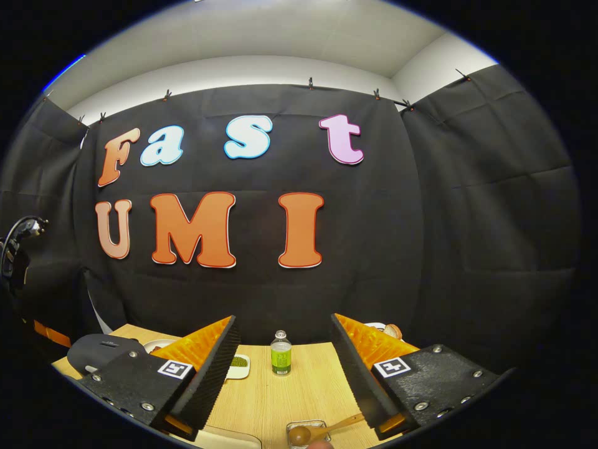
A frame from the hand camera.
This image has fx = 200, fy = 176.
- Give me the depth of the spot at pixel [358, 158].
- 809 millimeters.
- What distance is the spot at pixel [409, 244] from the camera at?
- 810 millimeters.
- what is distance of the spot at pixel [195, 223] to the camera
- 681 millimeters.
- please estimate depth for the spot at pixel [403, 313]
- 772 millimeters.
